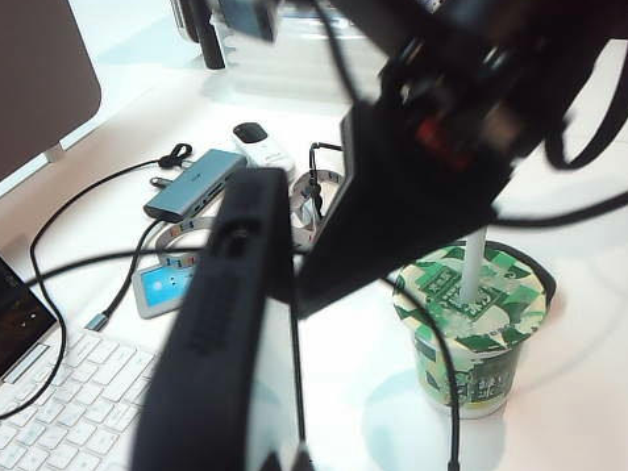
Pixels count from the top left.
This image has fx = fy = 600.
So how far away from us is pixel [562, 65] in this picture?
A: 4.6 inches
B: 7.9 inches
Answer: B
How much distance separates the camera from pixel [564, 466]?
A: 14.8 inches
B: 10.3 inches
Answer: A
distance from camera to the green cup seen at [470, 371]?
A: 23.7 inches
B: 8.6 inches
C: 14.3 inches
Answer: C
